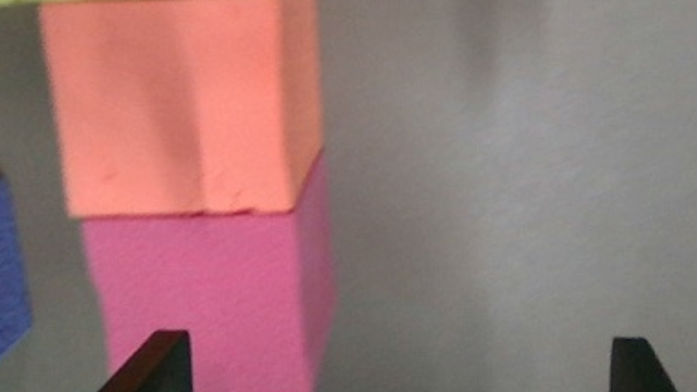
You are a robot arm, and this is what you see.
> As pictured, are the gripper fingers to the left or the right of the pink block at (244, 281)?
right
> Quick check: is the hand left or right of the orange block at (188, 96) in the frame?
right
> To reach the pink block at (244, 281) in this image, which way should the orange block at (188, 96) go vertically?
down
